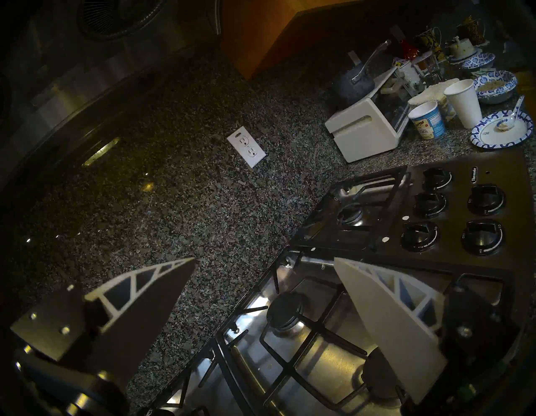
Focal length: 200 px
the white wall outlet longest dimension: 4.4 inches
